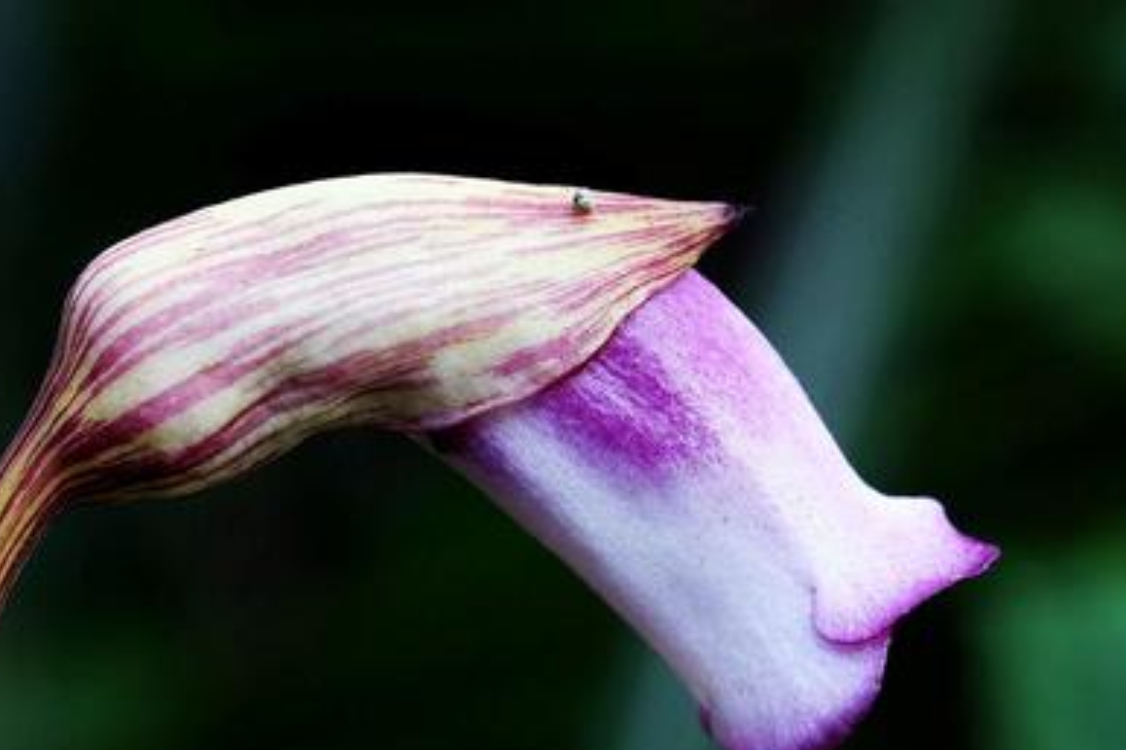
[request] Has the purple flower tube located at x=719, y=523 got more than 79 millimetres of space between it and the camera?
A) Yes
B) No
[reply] A
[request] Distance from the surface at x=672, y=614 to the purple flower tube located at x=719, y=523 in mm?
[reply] 4 millimetres
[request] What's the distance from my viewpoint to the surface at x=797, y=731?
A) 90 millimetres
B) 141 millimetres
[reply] B
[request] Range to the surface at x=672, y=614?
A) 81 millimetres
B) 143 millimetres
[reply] B
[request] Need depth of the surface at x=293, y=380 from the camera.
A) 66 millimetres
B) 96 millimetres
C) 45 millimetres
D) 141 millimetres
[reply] D
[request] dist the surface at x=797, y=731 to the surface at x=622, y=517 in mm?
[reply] 10 millimetres
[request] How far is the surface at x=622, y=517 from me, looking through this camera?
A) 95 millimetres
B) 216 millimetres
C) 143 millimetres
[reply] C
